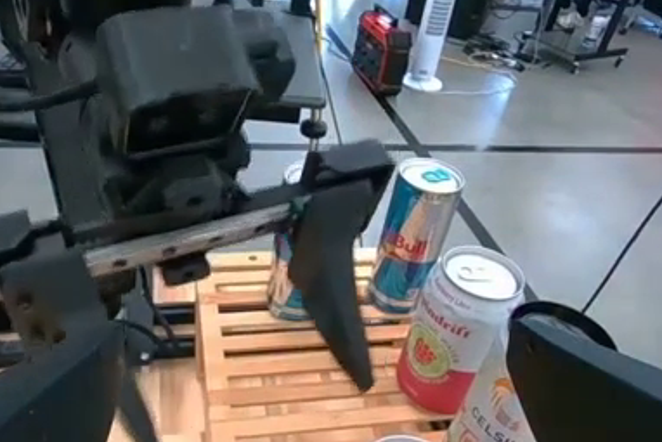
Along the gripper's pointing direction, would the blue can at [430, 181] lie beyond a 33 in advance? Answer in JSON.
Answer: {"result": false}
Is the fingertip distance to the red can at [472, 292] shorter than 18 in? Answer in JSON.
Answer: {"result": true}
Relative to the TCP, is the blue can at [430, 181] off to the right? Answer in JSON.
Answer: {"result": true}
